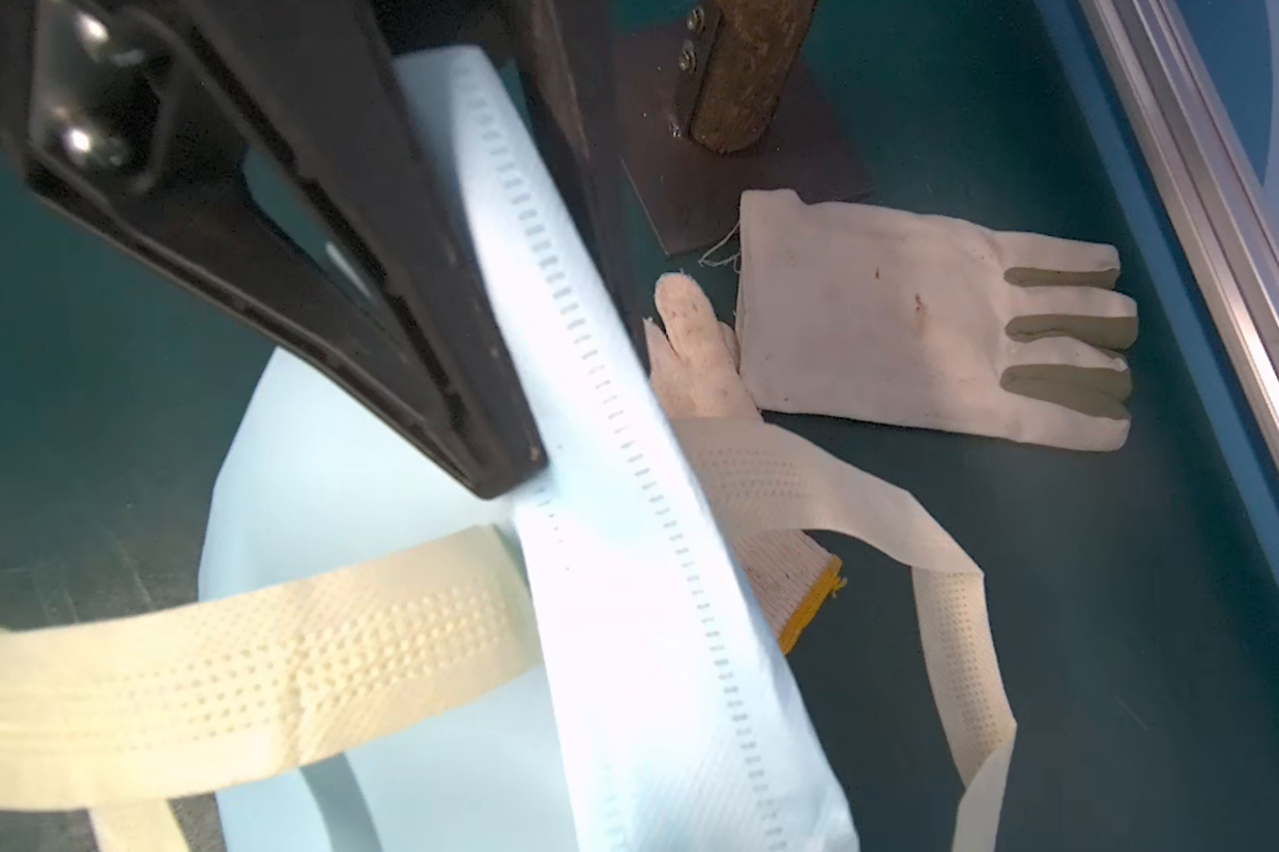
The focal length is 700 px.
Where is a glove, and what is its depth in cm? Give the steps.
Pixel: (908, 320)
Opposite edges: (920, 427), (947, 218)
Size in the image = √((947 - 920)² + (427 - 218)²) = 211 px
True size ≈ 12.9 cm
Depth = focal length · true size / size in the image = 700 · 12.9 / 211 = 42.8 cm
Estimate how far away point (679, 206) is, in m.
0.40
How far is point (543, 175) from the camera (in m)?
0.09
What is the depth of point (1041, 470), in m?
0.41
